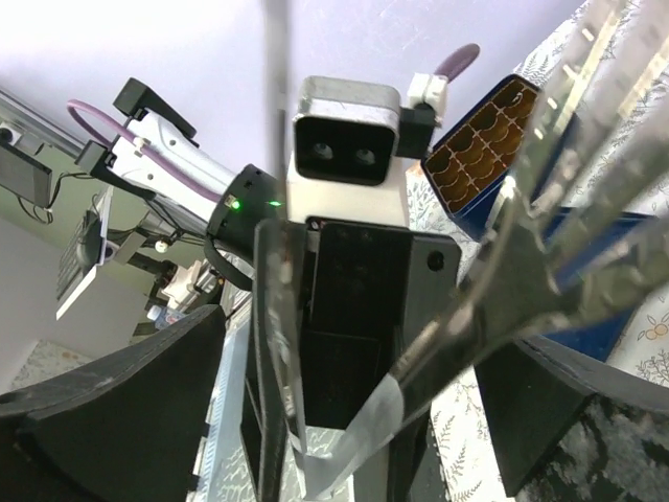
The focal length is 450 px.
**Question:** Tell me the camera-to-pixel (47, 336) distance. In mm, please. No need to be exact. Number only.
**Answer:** 2212

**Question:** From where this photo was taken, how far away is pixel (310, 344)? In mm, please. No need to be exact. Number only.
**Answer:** 207

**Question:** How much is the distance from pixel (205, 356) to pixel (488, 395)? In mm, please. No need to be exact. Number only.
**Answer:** 79

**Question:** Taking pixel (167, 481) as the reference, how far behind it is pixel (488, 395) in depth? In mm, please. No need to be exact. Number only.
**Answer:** 21

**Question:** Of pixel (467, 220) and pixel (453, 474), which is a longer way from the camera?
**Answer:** pixel (467, 220)

